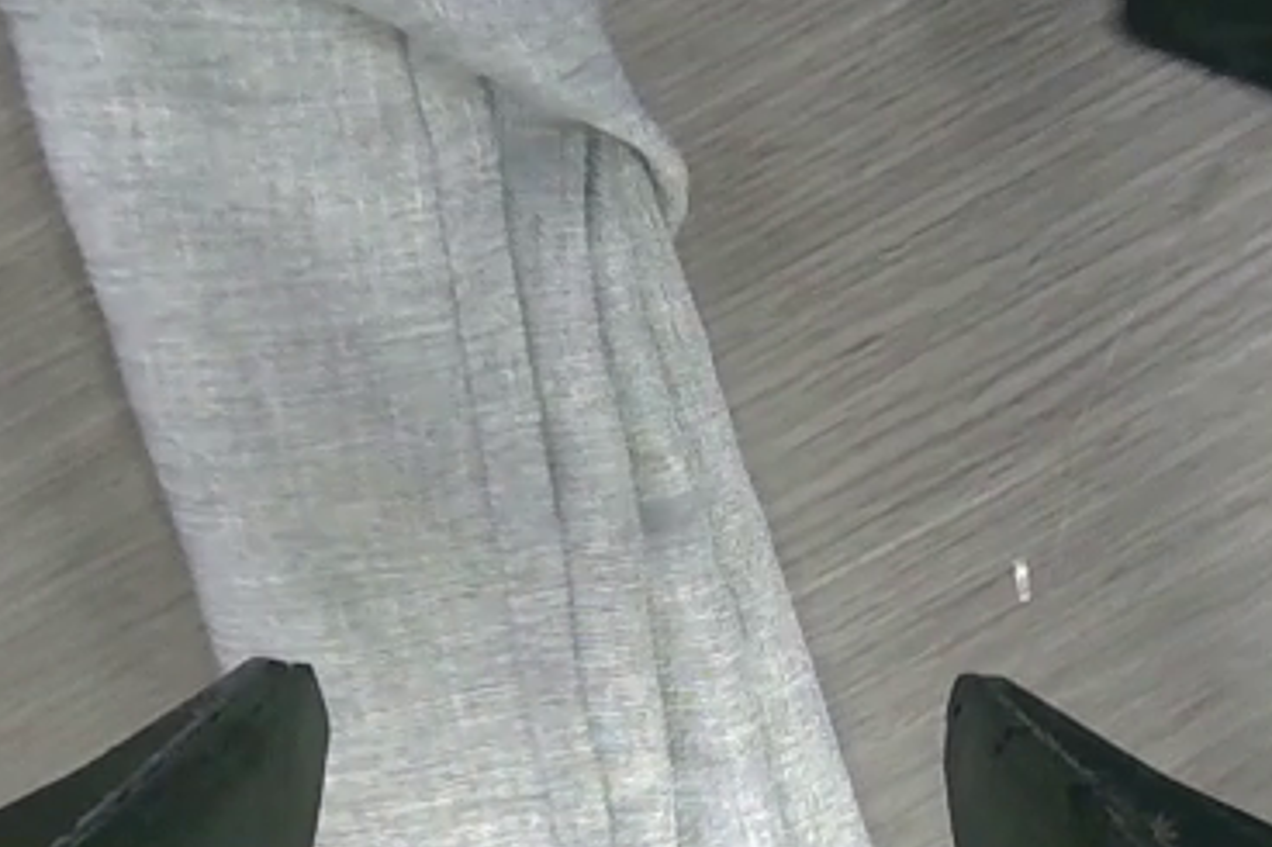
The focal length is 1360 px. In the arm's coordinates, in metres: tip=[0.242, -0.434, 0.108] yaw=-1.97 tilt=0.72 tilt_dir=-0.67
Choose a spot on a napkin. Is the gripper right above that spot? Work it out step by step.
Napkin: pixel (485, 534)
Going straight down, the gripper lands at: (524, 561)
Error right in the picture ≈ -0.006 m
Error up in the picture ≈ 0.005 m
Picture right, in the arm's axes = (cos(yaw), sin(yaw)) = (cos(-1.97), sin(-1.97)) = (-0.389, -0.921)
Picture up, in the arm's axes = (-sin(yaw), cos(yaw)) = (0.921, -0.389)
Move = error right · picture right + error up · picture up = -0.006 · (-0.389, -0.921) + 0.005 · (0.921, -0.389) = (0.007, 0.004) m
Goal = tip + move = (0.242, -0.434) + (0.007, 0.004) = (0.249, -0.430) m
Length of the move = √(0.007² + 0.004²) = 0.008 m
Lined up (within 0.02 m)? 0.008 < 0.02, so yes
